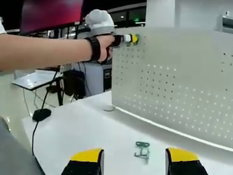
- Tell me how far into the scene the spare hook located at column 142, row 150 sits, measured from the camera.
- approx. 351 millimetres
- Need the closer of the tabletop located at column 212, row 170 and point column 75, row 119 to the camera.
- the tabletop located at column 212, row 170
- Roughly how far is the tabletop located at column 212, row 170 from point column 140, row 34 in the actual scene?
- approx. 517 millimetres
- Tell me how far into the scene point column 59, row 131 sits, measured from the camera.
- approx. 433 millimetres
- What distance separates the spare hook located at column 142, row 150 from point column 151, row 0?
- approx. 3090 millimetres
- Distance to point column 140, row 34 exceeds distance to point column 224, row 110 by how much?
- approx. 163 millimetres
- Quick sanity check: point column 72, row 81 more than 5000 millimetres out from the camera? True or false?
- false
